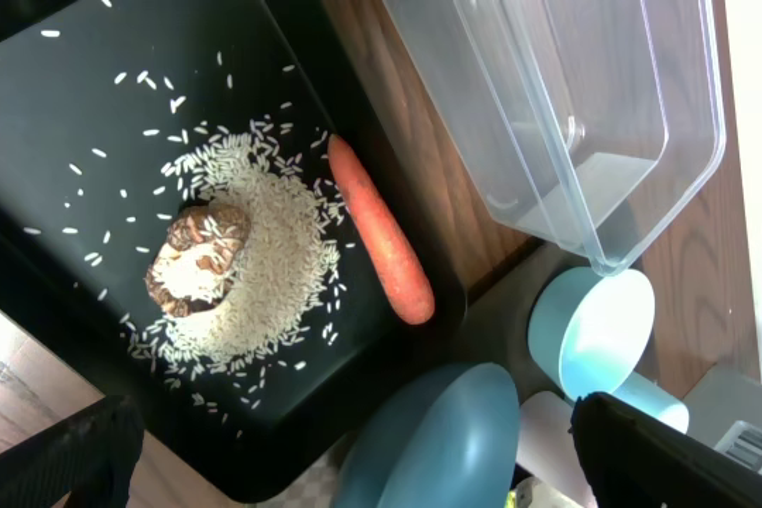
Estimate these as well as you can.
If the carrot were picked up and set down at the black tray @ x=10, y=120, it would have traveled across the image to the left.
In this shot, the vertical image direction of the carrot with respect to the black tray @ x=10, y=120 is down.
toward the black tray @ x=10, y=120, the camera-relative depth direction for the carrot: closer
